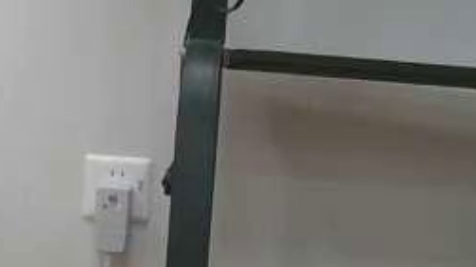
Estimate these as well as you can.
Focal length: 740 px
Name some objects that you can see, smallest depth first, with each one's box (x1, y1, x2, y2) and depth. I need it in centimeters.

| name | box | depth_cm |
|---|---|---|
| white power plug | [95, 184, 133, 254] | 94.6 |
| white wall socket | [82, 153, 152, 222] | 96.7 |

